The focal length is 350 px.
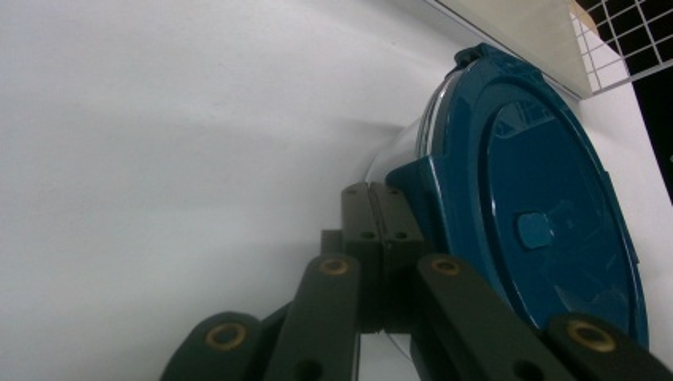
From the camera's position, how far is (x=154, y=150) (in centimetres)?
12.4

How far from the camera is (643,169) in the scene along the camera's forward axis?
1.547 ft

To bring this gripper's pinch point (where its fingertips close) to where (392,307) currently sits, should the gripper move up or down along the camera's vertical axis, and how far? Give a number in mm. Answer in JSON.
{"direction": "down", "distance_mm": 20}

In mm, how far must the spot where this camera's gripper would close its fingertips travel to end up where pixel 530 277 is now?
61

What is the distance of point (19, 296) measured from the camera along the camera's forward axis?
95mm

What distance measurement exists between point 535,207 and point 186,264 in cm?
13.6

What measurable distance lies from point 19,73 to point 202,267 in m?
0.083

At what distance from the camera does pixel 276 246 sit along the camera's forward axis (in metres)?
0.141

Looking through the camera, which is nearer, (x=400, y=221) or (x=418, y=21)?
(x=400, y=221)

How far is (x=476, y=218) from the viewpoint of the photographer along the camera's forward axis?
98 millimetres

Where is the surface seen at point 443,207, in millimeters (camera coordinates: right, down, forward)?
(28, 4, 92)

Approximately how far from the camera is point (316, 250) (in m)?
0.151

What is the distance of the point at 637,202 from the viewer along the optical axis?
421mm

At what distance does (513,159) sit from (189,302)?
0.437ft

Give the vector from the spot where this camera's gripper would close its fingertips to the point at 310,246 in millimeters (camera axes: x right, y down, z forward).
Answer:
(-21, 17, 36)

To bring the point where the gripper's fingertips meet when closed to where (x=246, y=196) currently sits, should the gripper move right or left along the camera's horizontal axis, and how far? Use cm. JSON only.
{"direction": "left", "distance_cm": 4.6}

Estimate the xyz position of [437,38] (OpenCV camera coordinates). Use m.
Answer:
(0.073, -0.111, 0.250)

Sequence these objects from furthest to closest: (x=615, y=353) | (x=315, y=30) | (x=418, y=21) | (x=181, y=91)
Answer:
(x=418, y=21) → (x=315, y=30) → (x=181, y=91) → (x=615, y=353)

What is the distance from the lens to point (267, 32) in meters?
0.165

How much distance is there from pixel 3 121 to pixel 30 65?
0.068 ft

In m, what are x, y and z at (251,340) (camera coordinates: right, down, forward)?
(-0.014, 0.024, 0.055)

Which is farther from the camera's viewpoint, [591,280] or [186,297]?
[591,280]

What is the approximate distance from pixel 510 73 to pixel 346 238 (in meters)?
0.123

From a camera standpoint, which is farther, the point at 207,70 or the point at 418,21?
the point at 418,21

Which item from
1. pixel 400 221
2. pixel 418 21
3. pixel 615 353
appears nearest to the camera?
pixel 615 353

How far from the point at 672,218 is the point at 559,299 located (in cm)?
54.0

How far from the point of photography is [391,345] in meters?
0.162
